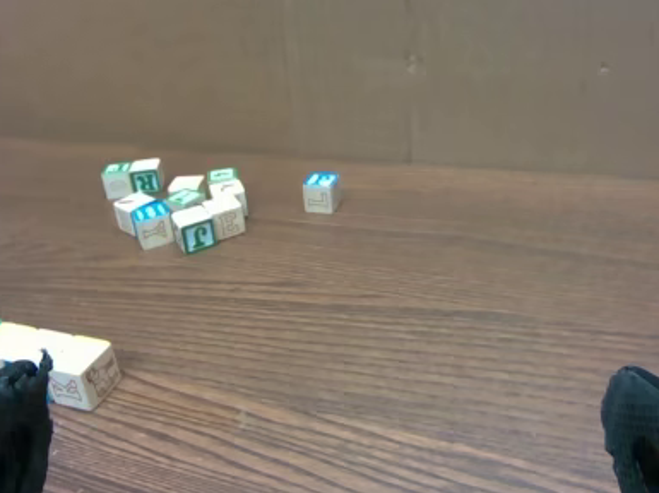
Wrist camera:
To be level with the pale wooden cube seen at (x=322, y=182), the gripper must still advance 423 mm.
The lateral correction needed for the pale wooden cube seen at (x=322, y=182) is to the left.
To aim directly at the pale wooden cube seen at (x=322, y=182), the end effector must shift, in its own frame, down.
